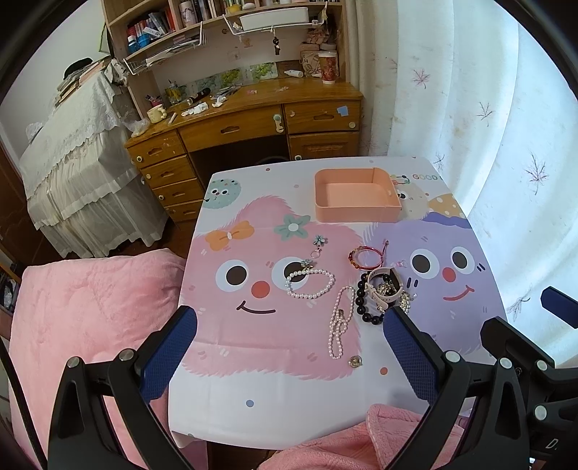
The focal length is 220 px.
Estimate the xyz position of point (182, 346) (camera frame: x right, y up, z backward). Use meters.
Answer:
(-0.050, -0.048, -0.089)

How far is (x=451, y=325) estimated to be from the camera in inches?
11.64

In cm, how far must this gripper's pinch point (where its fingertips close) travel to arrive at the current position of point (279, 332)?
23.9

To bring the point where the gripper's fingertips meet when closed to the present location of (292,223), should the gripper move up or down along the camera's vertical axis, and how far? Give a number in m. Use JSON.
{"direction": "up", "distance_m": 0.081}

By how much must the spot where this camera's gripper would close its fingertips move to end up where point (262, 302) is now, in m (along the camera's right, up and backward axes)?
(-0.043, -0.064, -0.247)

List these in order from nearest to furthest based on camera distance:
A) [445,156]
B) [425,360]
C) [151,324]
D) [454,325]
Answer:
[425,360], [454,325], [445,156], [151,324]

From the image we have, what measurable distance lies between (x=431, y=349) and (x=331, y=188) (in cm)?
48.2

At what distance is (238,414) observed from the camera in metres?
0.269

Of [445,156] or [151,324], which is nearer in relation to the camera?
[445,156]

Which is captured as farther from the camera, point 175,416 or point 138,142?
point 138,142

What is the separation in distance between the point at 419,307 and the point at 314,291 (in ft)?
0.628

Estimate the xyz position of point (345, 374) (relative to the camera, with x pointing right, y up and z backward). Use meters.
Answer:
(0.088, -0.197, -0.290)

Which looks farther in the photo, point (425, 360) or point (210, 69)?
point (210, 69)

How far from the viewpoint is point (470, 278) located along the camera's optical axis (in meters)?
0.336

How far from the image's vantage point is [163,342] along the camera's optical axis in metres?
0.075

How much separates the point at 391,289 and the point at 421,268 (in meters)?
0.091

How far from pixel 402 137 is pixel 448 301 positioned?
0.506m

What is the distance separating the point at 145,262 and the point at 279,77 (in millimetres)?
1213

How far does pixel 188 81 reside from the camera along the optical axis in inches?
40.71

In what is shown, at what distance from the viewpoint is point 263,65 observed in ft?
3.321

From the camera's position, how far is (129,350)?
0.065m

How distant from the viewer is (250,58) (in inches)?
38.16

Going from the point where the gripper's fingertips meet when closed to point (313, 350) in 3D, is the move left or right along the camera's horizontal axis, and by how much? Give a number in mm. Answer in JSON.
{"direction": "right", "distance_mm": 41}

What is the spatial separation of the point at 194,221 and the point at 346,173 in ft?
3.749

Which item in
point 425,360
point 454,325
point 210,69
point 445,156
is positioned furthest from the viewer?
point 210,69

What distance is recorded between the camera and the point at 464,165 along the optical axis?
1.275 ft

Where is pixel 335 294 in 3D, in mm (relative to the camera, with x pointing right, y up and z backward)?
(81, -85, -369)
